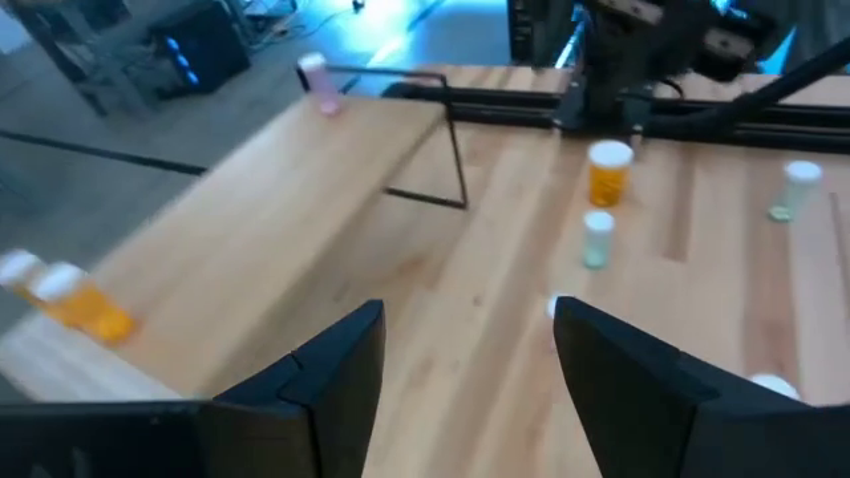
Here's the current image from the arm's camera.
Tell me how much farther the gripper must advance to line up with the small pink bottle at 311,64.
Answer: 39.7cm
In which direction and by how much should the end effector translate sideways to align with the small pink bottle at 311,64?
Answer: left: 13.7cm
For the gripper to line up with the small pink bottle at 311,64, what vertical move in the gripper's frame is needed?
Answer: up: 7.9cm
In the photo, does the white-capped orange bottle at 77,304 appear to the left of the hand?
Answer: yes
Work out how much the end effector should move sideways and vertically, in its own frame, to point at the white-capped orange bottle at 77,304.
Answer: left: 24.4cm, down: 7.9cm
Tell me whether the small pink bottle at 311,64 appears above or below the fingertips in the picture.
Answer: above
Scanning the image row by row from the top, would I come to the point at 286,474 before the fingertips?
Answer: no
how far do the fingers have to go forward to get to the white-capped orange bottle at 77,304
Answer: 15.4cm
